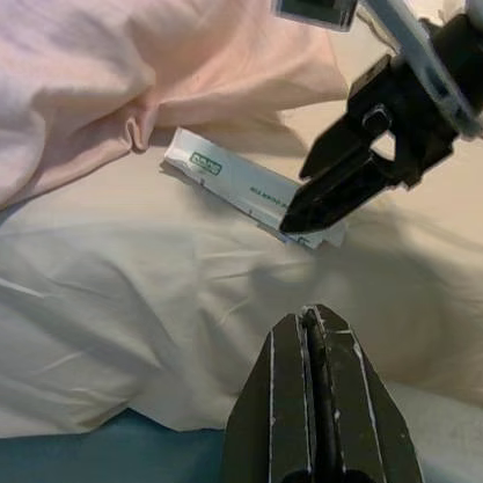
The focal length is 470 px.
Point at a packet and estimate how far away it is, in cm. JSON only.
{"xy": [232, 180], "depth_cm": 36.3}
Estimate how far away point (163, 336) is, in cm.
35.2
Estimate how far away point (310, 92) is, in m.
0.39
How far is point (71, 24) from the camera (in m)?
0.30
